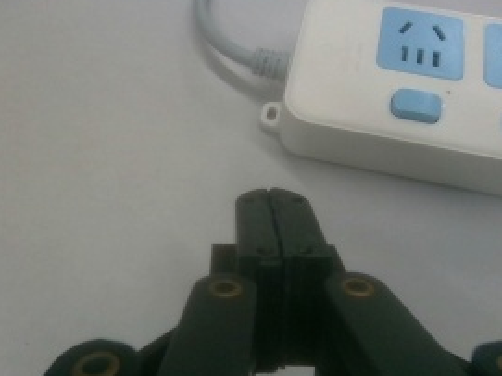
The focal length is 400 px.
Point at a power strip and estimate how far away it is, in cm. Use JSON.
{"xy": [464, 100], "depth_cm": 15.3}
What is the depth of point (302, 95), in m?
0.157
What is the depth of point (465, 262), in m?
0.159
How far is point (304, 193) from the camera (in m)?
0.172
